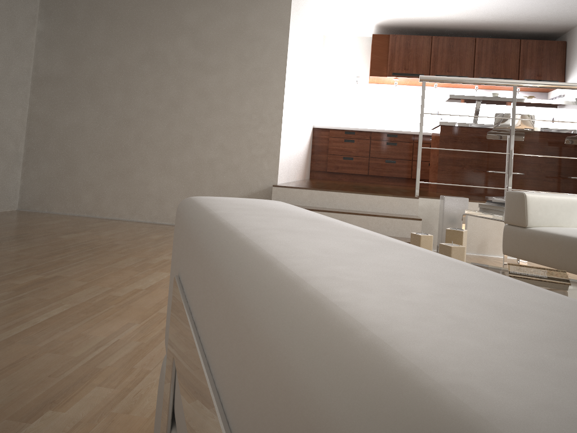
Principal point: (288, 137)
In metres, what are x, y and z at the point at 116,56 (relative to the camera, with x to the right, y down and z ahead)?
(-1.64, -0.77, 4.70)

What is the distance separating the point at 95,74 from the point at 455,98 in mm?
3698

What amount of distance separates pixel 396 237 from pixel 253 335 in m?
3.67

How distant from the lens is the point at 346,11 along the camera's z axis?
22.4 feet

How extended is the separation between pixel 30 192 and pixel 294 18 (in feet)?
9.98

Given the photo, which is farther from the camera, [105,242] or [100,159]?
[100,159]

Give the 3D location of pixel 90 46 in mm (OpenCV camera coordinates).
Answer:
(-1903, -874, 4742)

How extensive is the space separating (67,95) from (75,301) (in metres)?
3.17

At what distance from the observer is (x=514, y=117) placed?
418 cm

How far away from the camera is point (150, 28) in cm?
467

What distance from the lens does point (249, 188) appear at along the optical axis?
4.44 m

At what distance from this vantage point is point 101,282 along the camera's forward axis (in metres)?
2.37

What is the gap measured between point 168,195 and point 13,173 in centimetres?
150

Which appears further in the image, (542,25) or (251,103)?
(542,25)

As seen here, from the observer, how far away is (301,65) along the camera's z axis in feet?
18.2

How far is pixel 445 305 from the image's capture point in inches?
7.4

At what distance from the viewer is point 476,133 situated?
5.43 m

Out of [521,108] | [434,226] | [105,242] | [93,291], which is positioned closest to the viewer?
[93,291]

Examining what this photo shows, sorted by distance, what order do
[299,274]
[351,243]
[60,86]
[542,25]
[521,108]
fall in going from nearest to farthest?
[299,274] < [351,243] < [60,86] < [542,25] < [521,108]

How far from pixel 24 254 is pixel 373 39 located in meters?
5.73

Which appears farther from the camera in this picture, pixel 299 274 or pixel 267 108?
pixel 267 108

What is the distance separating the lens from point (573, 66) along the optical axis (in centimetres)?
671

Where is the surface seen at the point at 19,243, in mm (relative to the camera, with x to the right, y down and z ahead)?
(-1708, 675, 3132)
